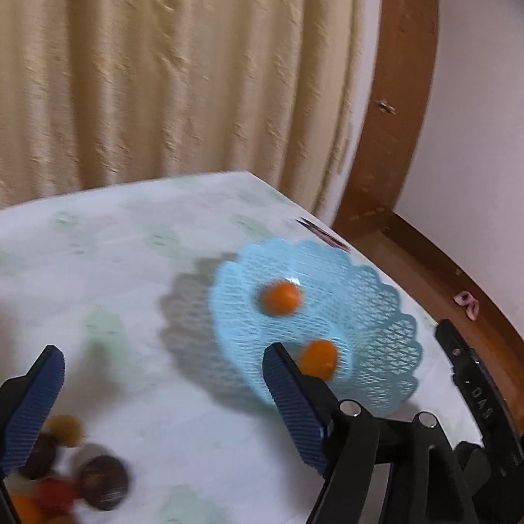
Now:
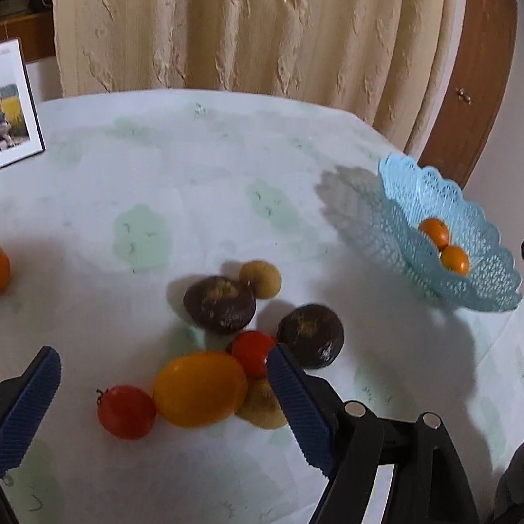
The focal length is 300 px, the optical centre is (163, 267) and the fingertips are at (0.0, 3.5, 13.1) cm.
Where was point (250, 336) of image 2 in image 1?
[51, 482]
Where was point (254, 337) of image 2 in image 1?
[55, 482]
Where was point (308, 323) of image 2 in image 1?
[95, 475]
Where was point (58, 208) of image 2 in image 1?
out of view
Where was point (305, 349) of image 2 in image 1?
[90, 497]
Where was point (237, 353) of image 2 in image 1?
[41, 495]
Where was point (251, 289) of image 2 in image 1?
[55, 442]
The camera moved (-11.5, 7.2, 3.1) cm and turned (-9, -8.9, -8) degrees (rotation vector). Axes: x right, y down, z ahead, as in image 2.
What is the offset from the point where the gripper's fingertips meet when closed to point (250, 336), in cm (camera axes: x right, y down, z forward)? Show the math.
Same point in image 1: (51, 482)
Lens distortion: too large to triangulate
Depth ≈ 14.7 cm
Right of the camera ≈ 4.5 cm
Down from the camera ≈ 3.6 cm
Offset = (right, down, depth) - fingertips = (4.5, 3.6, 14.7) - (0.0, 3.5, 13.1) = (4.5, 0.1, 1.6) cm
Would the fingertips close on that exact spot? no
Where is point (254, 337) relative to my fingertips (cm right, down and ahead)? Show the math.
Same point in image 1: (55, 482)
Lens distortion: too large to triangulate
Depth ≈ 14.6 cm
Right of the camera ≈ 4.7 cm
Down from the camera ≈ 3.6 cm
Offset = (right, down, depth) - fingertips = (4.7, 3.6, 14.6) - (0.0, 3.5, 13.1) = (4.7, 0.1, 1.5) cm
Would the fingertips close on that exact spot? maybe
